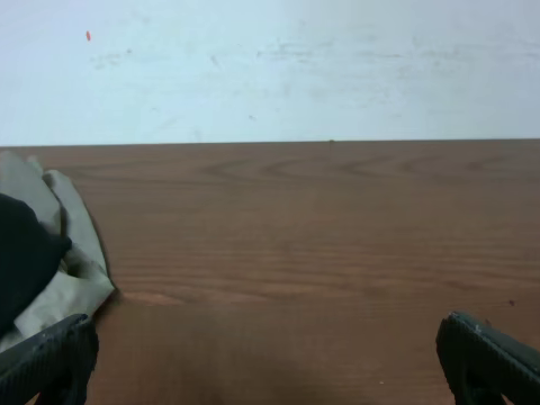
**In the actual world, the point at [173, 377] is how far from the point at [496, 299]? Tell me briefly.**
Around 28.3 cm.

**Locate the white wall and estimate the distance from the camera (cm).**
[267, 68], 55.6 cm

